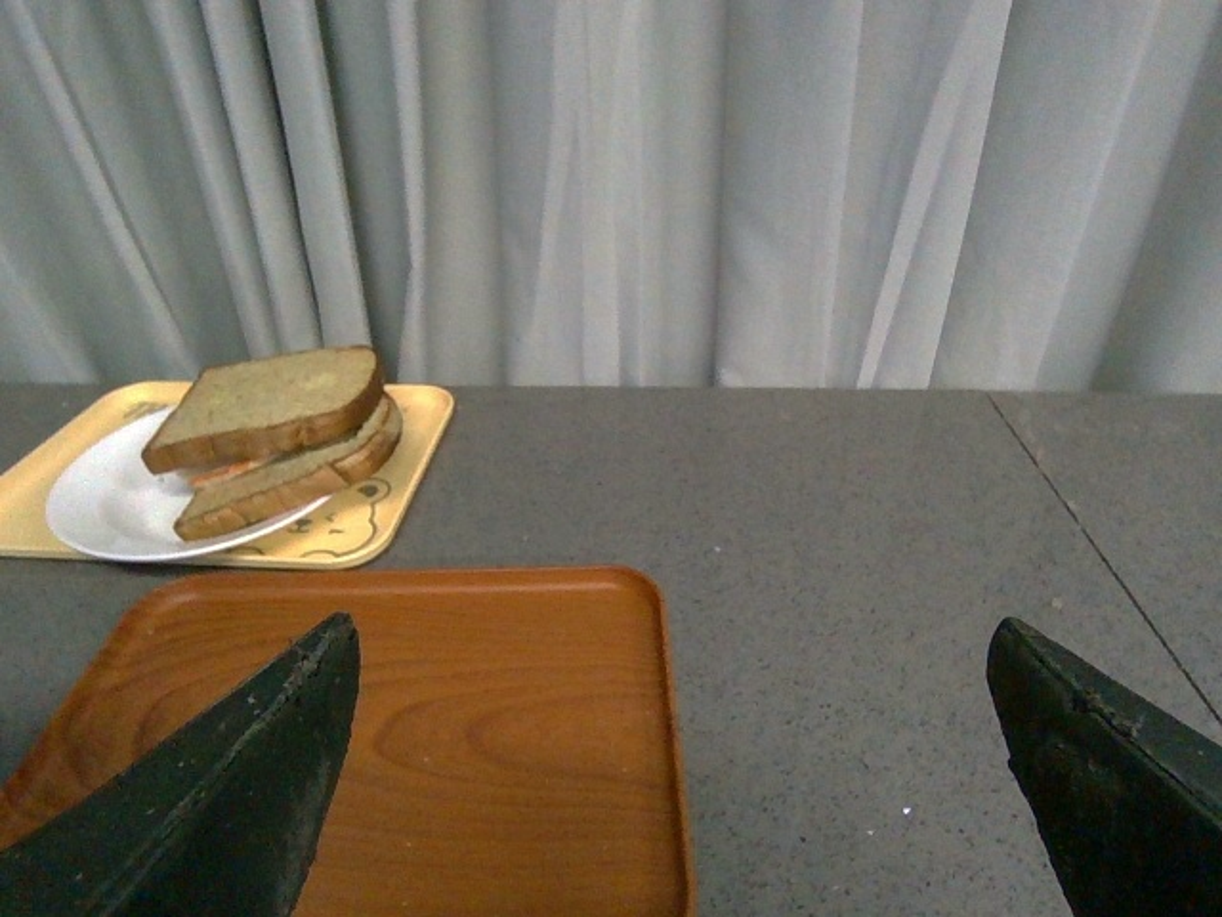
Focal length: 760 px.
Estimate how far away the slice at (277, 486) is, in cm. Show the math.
Actual span ≈ 15.1 cm
Opposite edges: (180, 536), (401, 423)
Span in the image = √((401 - 180)² + (536 - 423)²) = 248 px
Depth = focal length · actual span / span in the image = 760 · 15.1 / 248 = 46.3 cm
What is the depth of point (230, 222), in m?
0.597
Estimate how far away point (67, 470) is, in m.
0.543
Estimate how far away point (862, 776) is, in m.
0.352
